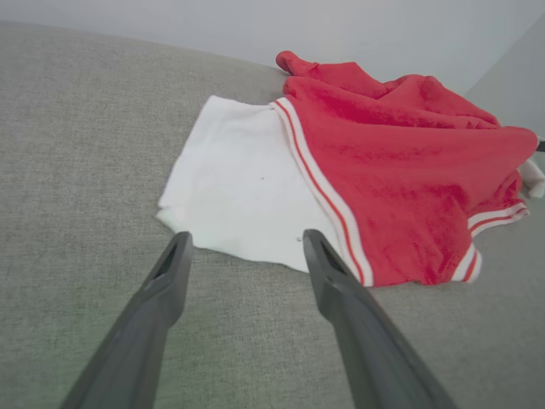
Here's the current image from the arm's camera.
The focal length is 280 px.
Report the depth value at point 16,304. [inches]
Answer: 4.7 in.
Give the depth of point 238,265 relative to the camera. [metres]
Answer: 0.168 m.
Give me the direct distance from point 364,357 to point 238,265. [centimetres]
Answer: 11.1 cm.
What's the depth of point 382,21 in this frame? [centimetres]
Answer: 47.4 cm.
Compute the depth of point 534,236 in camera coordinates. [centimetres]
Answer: 30.7 cm.
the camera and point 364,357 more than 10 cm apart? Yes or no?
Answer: No.
